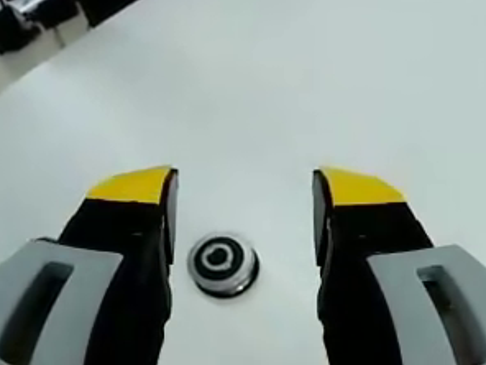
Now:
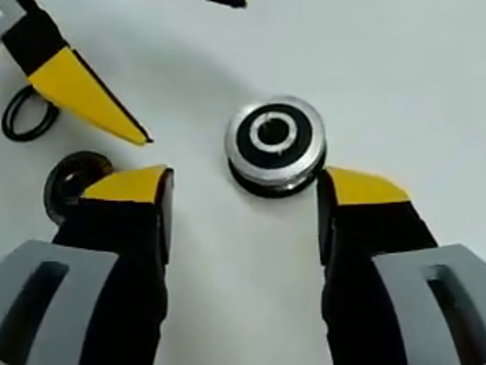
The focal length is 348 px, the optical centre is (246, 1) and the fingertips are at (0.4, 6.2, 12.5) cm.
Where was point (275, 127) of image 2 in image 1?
[218, 254]
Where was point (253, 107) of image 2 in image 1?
[204, 241]
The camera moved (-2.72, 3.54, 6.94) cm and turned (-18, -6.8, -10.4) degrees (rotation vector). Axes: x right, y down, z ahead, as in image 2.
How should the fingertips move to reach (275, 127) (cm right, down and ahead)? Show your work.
Same point in image 1: (218, 254)
Lens distortion: too large to triangulate
Depth by eye ≈ 13.6 cm
Right of the camera ≈ 1.2 cm
Down from the camera ≈ 5.2 cm
From the fingertips = (right, down, depth) - fingertips = (1.2, 5.2, 13.6) - (0.4, 6.2, 12.5) = (0.8, -1.0, 1.1) cm
Between the fingers? maybe
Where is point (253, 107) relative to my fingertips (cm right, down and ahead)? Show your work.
Same point in image 1: (204, 241)
Lens distortion: too large to triangulate
Depth by eye ≈ 14.7 cm
Right of the camera = (x - centre x) * depth / focal length = (253 - 246) * 14.7 / 348 = 0.3 cm
Down from the camera = (y - centre y) * depth / focal length = (107 - 1) * 14.7 / 348 = 4.5 cm
From the fingertips = (right, down, depth) - fingertips = (0.3, 4.5, 14.7) - (0.4, 6.2, 12.5) = (-0.1, -1.7, 2.2) cm
Between the fingers? no
